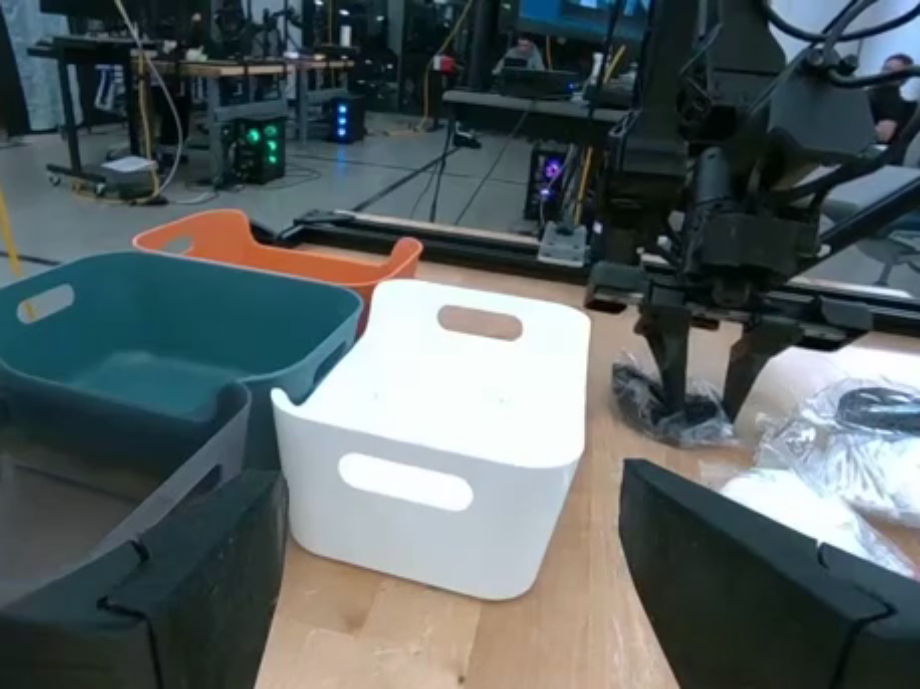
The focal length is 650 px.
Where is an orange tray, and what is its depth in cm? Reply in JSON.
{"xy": [209, 234], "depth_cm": 57.3}
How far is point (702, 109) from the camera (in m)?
0.464
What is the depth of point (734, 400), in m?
0.446
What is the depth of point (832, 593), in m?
0.063
